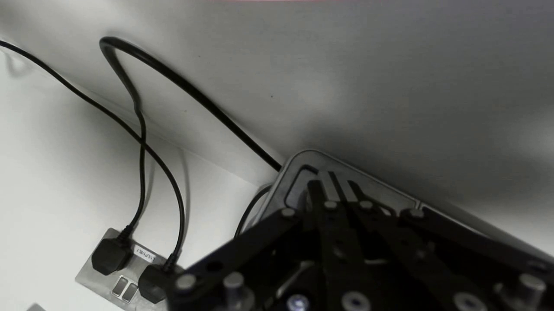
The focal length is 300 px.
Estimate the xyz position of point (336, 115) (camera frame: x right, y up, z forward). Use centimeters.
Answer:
(3.5, 2.2, 16.3)

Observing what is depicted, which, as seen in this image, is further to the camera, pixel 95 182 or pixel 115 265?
pixel 95 182

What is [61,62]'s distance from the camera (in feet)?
1.226

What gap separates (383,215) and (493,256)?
0.121ft

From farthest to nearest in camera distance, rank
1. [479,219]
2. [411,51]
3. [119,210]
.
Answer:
[119,210] → [479,219] → [411,51]

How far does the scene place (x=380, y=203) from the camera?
0.555ft

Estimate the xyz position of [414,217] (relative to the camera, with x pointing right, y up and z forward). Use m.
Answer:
(0.056, -0.025, 0.118)

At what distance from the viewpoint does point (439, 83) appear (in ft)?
0.354

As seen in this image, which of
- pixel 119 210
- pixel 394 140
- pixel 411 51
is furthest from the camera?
pixel 119 210

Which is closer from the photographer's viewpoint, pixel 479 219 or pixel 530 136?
pixel 530 136

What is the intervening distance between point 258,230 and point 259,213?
0.201ft

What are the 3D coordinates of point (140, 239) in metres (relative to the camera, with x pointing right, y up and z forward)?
(-0.204, -0.130, 0.459)

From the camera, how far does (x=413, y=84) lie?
11.4 centimetres

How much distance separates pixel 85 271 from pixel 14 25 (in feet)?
1.109

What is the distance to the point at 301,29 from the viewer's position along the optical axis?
118 mm

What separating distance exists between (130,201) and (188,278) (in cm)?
43.6

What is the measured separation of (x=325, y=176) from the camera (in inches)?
6.57

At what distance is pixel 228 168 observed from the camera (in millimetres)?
472

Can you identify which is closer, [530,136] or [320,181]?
[530,136]

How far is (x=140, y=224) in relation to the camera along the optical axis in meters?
0.463

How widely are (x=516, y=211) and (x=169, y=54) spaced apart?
0.228 metres

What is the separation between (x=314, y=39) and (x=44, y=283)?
0.533 meters

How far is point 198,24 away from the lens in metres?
0.150
